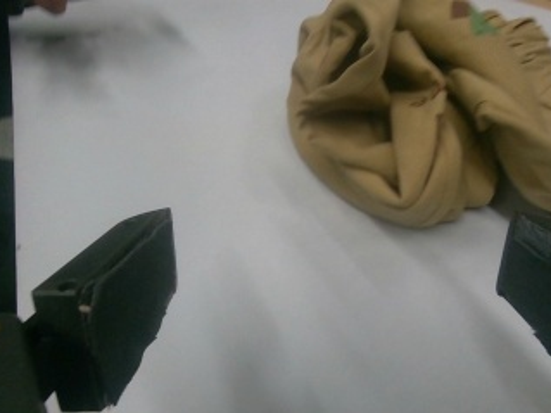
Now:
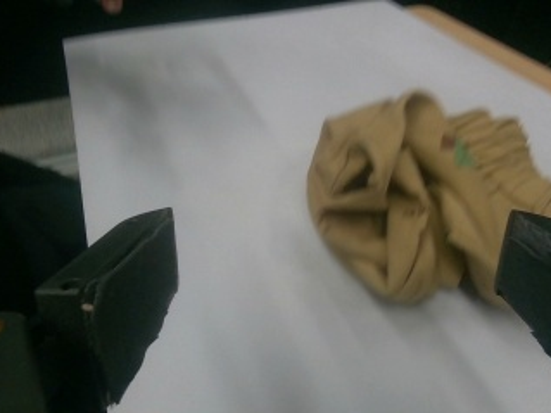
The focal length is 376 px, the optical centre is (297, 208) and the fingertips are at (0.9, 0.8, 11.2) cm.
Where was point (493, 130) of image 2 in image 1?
[509, 29]
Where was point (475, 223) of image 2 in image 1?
[513, 95]
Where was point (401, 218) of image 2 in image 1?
[409, 109]
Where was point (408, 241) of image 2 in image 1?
[422, 133]
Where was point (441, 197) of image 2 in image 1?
[458, 80]
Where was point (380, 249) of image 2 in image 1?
[386, 154]
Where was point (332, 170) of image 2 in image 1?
[313, 65]
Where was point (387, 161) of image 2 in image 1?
[384, 22]
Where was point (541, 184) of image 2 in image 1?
out of view
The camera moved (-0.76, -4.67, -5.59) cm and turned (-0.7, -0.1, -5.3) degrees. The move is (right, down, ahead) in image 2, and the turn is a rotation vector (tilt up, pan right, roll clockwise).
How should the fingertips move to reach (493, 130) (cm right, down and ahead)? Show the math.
In image 1: (509, 29)
Lens distortion: small
Corrected for the turn = (509, 29) rotated by (0.7, 0.1, 5.3) degrees = (527, 44)
Shift in y = 44 - 130 = -86 px
Pixels from centre = 44 - 208 = -164 px
Depth = (focal length * move down - pixels from centre * move ahead) / shift = (376 * (-4.67) - (-164) * (-5.59)) / (-86) = (-1755.92 - 916.76) / (-86) = -2672.68 / (-86) = 31.1 cm
Right of the camera = (x - centre x) * depth / focal length = (493 - 297) * 31.1 / 376 = 16.2 cm
Down from the camera = (y - centre y) * depth / focal length = (130 - 208) * 31.1 / 376 = -6.5 cm
From the fingertips = (right, down, depth) - fingertips = (16.2, -6.5, 31.1) - (0.9, 0.8, 11.2) = (15.3, -7.3, 19.9) cm
Would closing now pinch that exact spot? no
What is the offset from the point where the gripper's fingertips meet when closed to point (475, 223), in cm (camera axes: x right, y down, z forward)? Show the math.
In image 1: (513, 95)
Lens distortion: small
Corrected for the turn = (513, 95) rotated by (0.7, 0.1, 5.3) degrees = (524, 110)
Shift in y = 110 - 223 = -113 px
Pixels from centre = 110 - 208 = -98 px
Depth = (focal length * move down - pixels from centre * move ahead) / shift = (376 * (-4.67) - (-98) * (-5.59)) / (-113) = (-1755.92 - 547.82) / (-113) = -2303.74 / (-113) = 20.4 cm
Right of the camera = (x - centre x) * depth / focal length = (475 - 297) * 20.4 / 376 = 9.7 cm
Down from the camera = (y - centre y) * depth / focal length = (223 - 208) * 20.4 / 376 = 0.8 cm
From the fingertips = (right, down, depth) - fingertips = (9.7, 0.8, 20.4) - (0.9, 0.8, 11.2) = (8.8, 0.0, 9.2) cm
Would closing now pinch that exact spot? no
